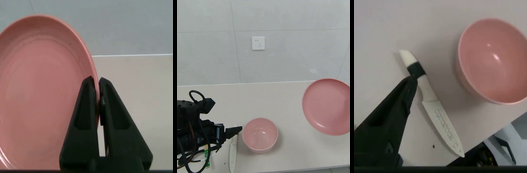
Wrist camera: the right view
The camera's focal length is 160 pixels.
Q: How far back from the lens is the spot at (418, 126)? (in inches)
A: 10.2
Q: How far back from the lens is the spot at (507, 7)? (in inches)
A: 15.0
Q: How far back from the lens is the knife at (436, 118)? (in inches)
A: 10.2
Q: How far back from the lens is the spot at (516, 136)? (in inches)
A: 40.3
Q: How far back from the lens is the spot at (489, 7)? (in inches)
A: 14.4
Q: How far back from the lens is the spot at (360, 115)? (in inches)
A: 9.8
